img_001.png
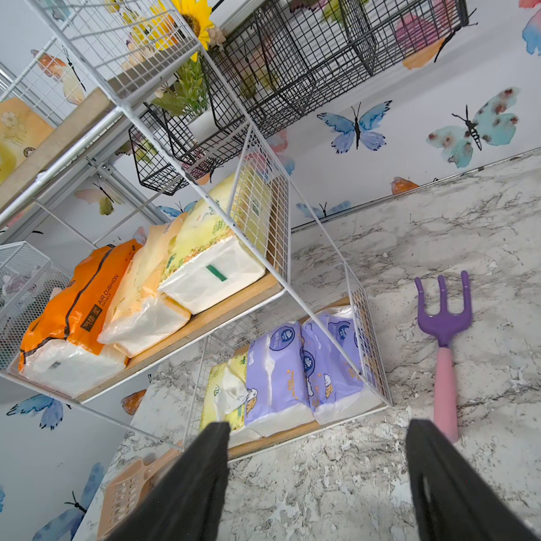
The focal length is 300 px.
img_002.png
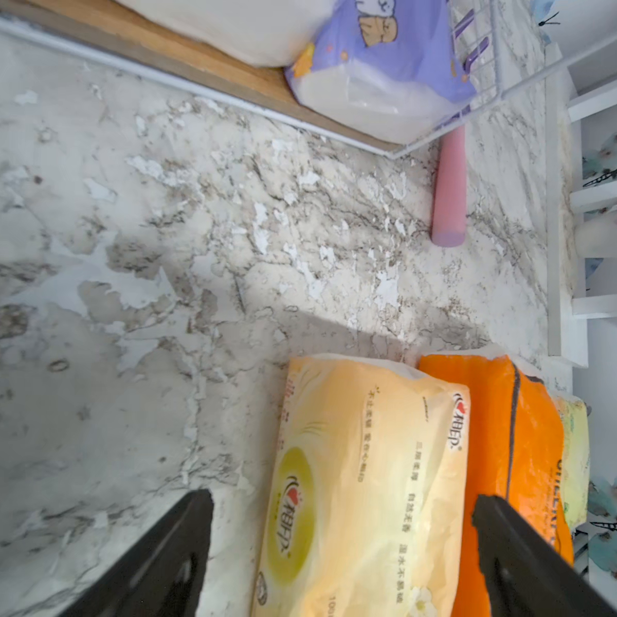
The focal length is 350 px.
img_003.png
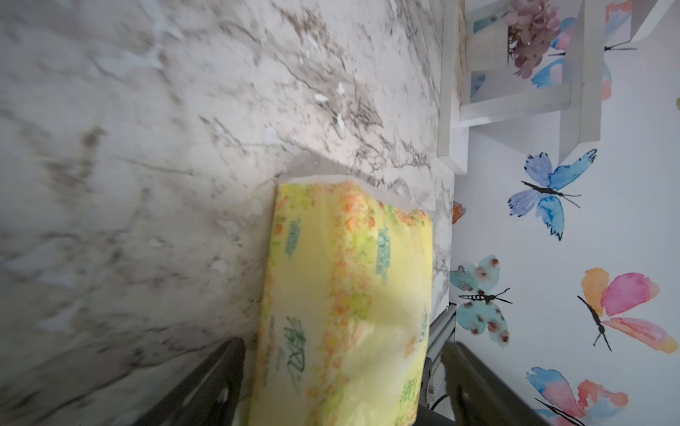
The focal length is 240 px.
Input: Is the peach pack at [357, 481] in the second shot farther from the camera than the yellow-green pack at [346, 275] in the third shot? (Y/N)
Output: Y
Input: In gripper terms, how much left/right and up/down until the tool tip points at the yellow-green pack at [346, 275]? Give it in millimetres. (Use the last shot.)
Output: 1 right / 34 up
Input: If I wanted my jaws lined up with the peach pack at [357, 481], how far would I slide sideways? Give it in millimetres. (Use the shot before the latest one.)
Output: 6 right
